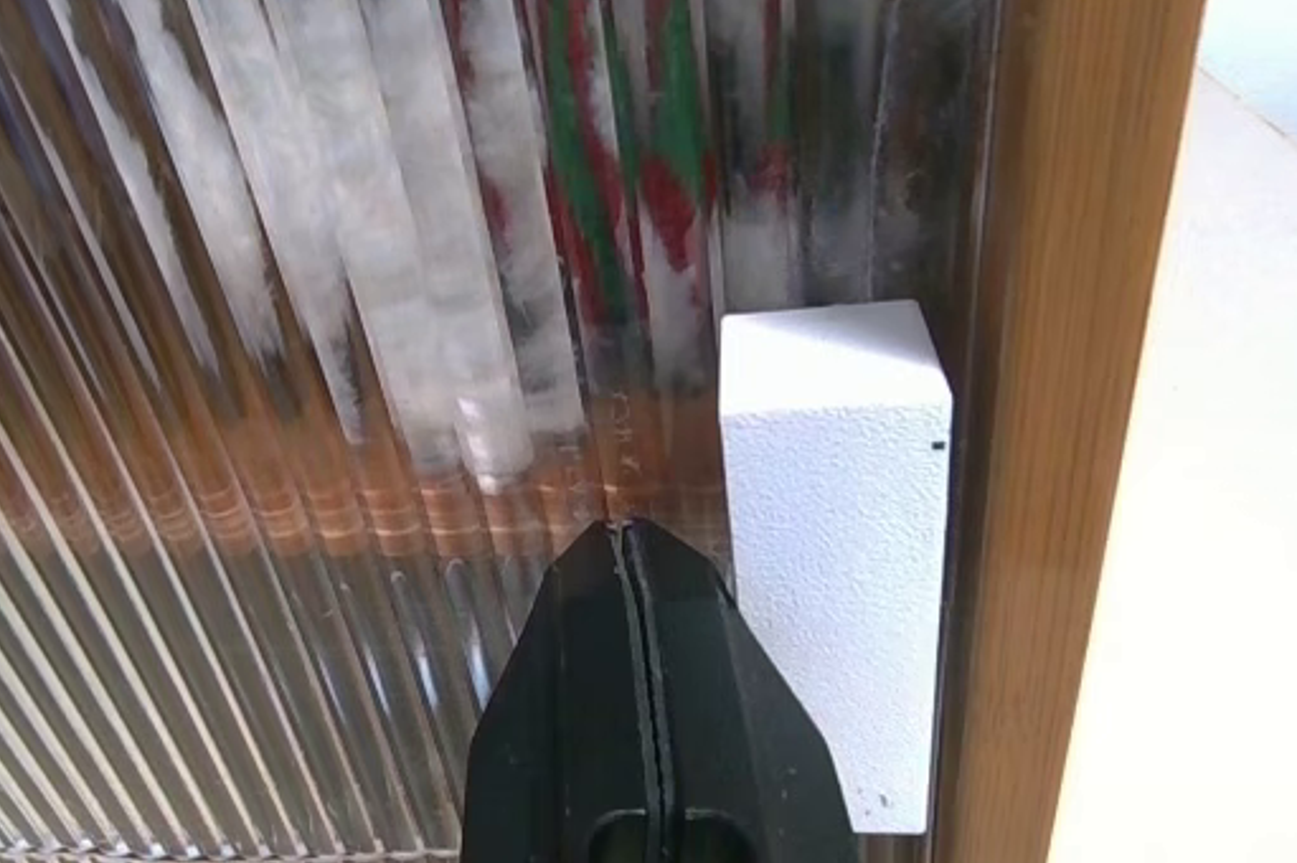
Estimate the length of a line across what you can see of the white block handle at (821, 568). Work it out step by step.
Actual span ≈ 1.8 cm
Edges: (734, 568), (945, 568)
Span in the image = 945 − 734 = 211 px
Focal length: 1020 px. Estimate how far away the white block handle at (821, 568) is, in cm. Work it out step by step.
Depth = focal length × actual span ÷ span in the image = 1020 × 1.8 ÷ 211 = 8.7 cm
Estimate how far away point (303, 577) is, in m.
0.121
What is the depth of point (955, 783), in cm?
11.2
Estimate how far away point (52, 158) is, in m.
0.097
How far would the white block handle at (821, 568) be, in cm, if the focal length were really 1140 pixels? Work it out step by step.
Depth = focal length × actual span ÷ span in the image = 1140 × 1.8 ÷ 211 = 9.7 cm
